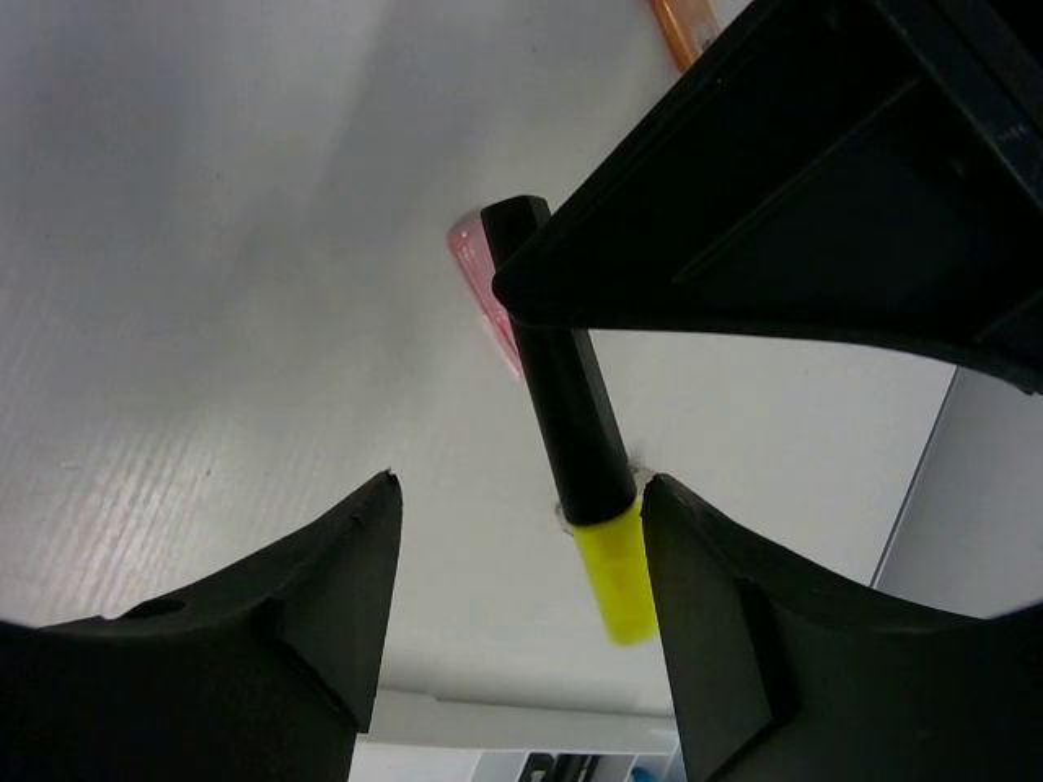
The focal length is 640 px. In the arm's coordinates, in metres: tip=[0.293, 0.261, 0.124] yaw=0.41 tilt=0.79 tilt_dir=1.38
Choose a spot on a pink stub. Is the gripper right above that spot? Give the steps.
Pink stub: pixel (465, 240)
Spot straight below the gripper: (354, 384)
Gap right in the image ~ 0.047 m
Gap up in the image ~ 0.059 m
Image right, in the arm's axes = (cos(yaw), sin(yaw)) = (cos(0.41), sin(0.41)) = (0.917, 0.399)
Image up, in the arm's axes = (-sin(yaw), cos(yaw)) = (-0.399, 0.917)
Move = gap right * image right + gap up * image up = 0.047 * (0.917, 0.399) + 0.059 * (-0.399, 0.917) = (0.020, 0.073) m
New position = tip + move = (0.293, 0.261) + (0.020, 0.073) = (0.313, 0.334) m
Distance to move = sqrt(0.020**2 + 0.073**2) = 0.076 m
Lined up (within 0.02 m)? 0.076 >= 0.02, so no
